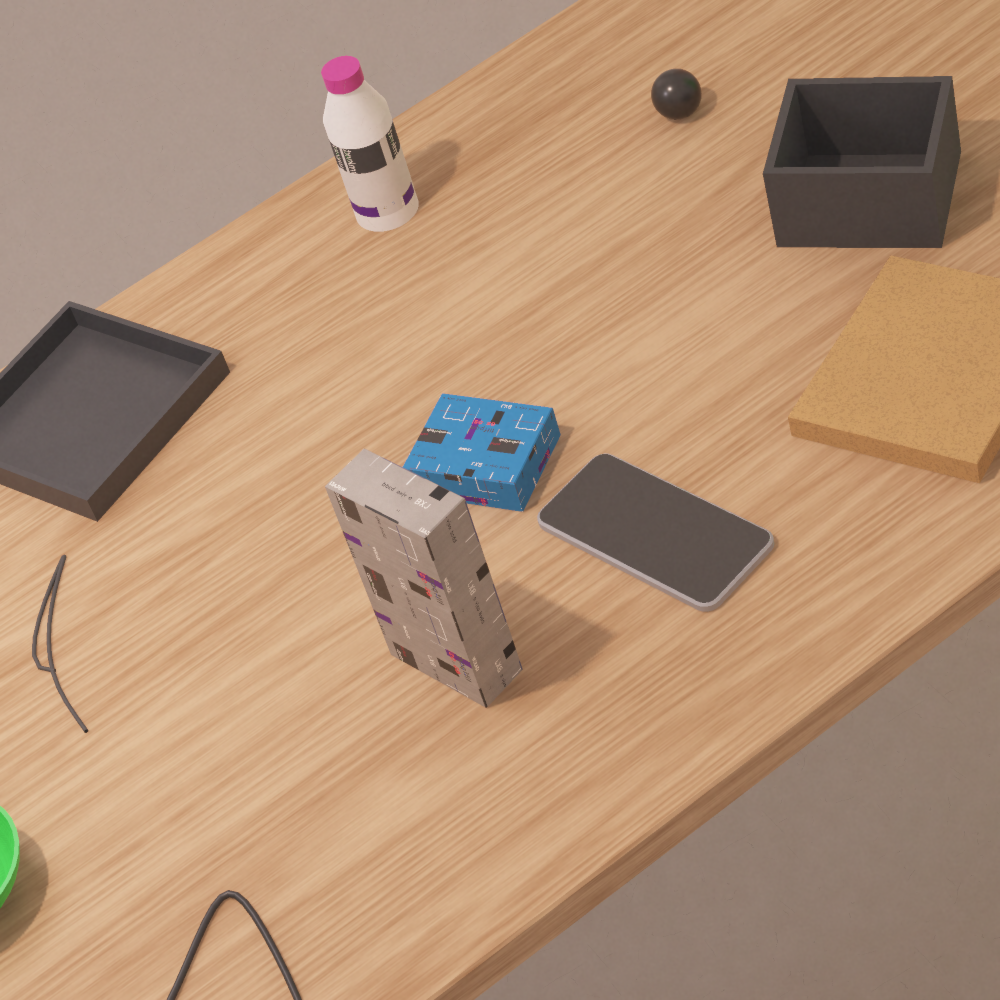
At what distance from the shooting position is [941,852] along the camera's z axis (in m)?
2.452

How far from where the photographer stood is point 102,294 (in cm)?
329.2

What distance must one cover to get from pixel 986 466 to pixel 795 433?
0.136 metres

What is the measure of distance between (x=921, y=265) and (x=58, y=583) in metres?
0.654

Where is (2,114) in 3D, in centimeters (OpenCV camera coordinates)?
(-68.9, -53.4, 360.8)

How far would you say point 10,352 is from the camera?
3254 mm

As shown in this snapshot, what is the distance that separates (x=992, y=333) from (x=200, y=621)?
58.1 centimetres

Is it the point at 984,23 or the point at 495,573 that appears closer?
the point at 495,573

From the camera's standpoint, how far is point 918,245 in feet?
6.208

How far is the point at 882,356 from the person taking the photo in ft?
5.901

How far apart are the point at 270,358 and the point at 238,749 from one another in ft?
1.224

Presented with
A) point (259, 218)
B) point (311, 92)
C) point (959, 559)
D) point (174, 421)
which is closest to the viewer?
point (959, 559)

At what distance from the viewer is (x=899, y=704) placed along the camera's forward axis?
258.0 centimetres

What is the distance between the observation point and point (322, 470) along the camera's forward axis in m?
1.874

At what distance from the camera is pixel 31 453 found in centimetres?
195.1

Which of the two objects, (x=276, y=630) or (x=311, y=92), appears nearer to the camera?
(x=276, y=630)

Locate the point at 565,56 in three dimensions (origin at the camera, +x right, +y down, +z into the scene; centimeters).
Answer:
(5.4, -36.5, 214.3)

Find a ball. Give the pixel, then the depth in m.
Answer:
[676, 94], 2.025 m
